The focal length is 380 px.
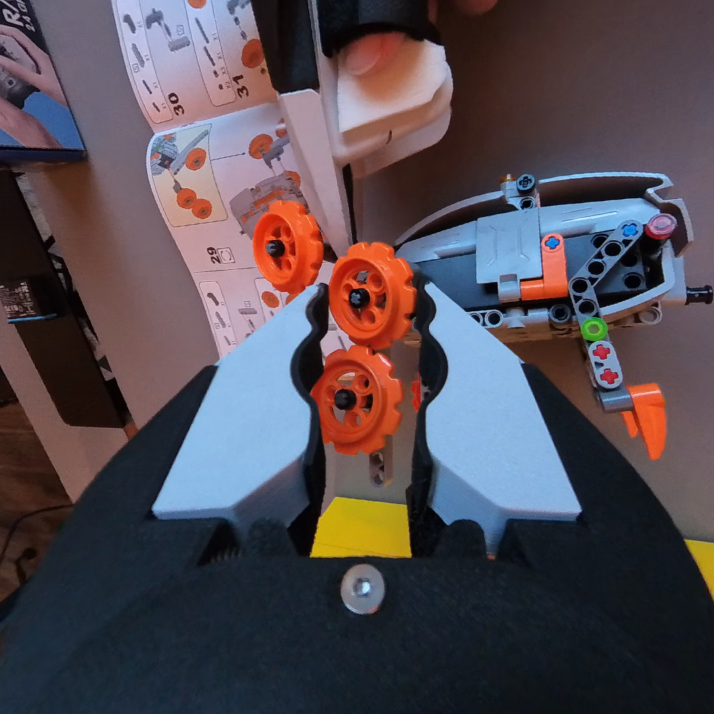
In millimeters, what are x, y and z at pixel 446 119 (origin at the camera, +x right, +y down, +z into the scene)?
(39, -103, 154)

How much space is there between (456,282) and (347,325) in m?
0.052

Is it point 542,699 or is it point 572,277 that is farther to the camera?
point 572,277

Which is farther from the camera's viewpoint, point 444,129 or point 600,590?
point 444,129

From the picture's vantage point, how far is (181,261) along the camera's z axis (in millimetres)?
295

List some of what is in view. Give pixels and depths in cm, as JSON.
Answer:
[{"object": "open instruction booklet", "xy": [195, 139], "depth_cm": 23.4}, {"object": "grey table", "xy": [660, 62], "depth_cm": 14.9}]

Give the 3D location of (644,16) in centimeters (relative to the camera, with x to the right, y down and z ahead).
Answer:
(12.3, -14.6, 14.4)

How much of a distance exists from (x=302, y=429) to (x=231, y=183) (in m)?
0.208

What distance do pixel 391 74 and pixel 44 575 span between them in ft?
0.503

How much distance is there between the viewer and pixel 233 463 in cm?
7.4

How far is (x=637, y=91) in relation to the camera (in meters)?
0.156

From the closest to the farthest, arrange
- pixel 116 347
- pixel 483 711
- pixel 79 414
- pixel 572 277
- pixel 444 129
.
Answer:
pixel 483 711
pixel 572 277
pixel 444 129
pixel 116 347
pixel 79 414

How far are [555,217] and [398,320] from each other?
73 millimetres

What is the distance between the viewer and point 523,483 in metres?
0.068

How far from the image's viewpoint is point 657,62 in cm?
14.9

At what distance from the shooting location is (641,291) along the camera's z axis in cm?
12.9

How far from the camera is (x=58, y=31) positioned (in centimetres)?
24.7

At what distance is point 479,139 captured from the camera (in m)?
0.187
